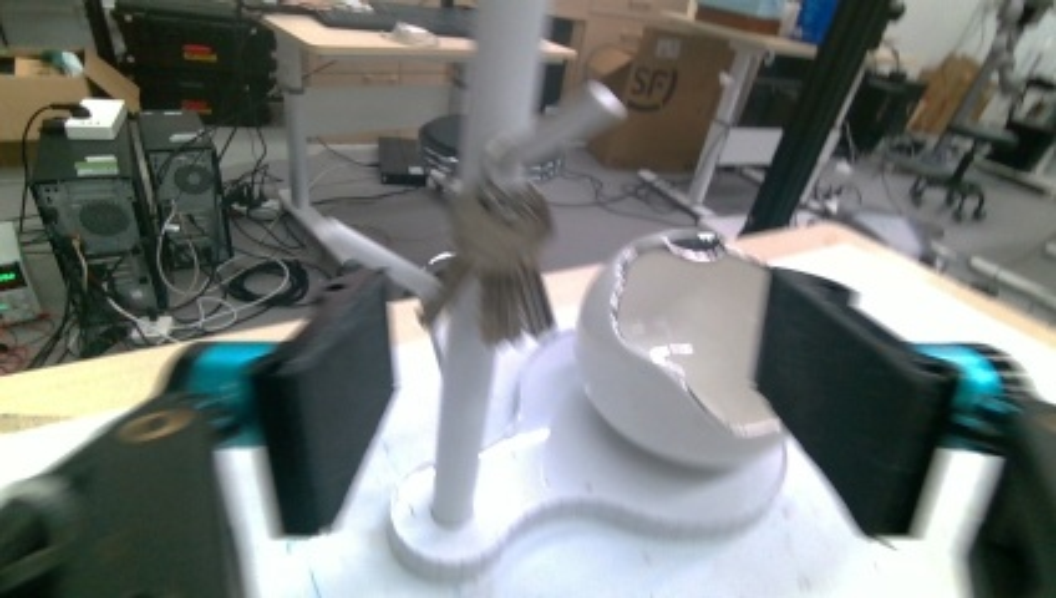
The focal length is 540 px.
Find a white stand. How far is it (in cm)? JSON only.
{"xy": [561, 469], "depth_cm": 28.8}
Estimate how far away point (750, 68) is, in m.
2.17
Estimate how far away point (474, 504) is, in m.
0.26
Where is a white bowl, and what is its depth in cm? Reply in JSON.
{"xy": [673, 312], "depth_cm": 35.5}
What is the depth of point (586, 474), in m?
0.29
